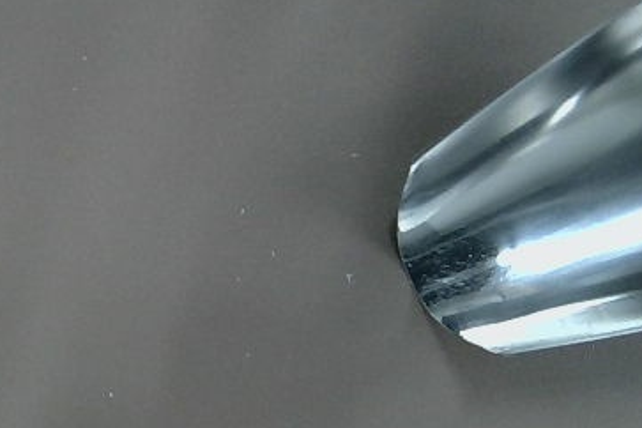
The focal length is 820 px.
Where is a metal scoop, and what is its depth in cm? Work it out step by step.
Pixel: (600, 204)
Edge pixels: (576, 42), (630, 331)
Size in pixels = √((630 - 576)² + (331 - 42)²) = 294 px
Real size ≈ 9.4 cm
Depth = focal length · real size / size in pixels = 820 · 9.4 / 294 = 26.2 cm
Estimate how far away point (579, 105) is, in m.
0.262
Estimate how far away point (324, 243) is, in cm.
28.7
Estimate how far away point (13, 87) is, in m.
0.306
